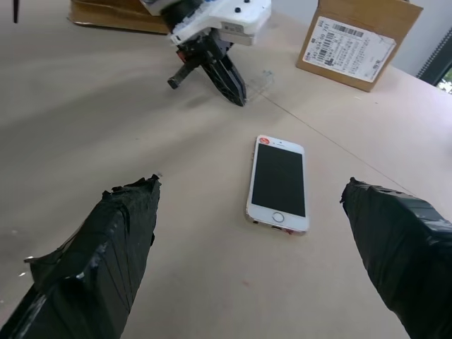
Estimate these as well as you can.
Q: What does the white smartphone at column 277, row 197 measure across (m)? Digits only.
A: 0.053
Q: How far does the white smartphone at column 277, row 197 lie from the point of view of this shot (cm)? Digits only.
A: 24.8
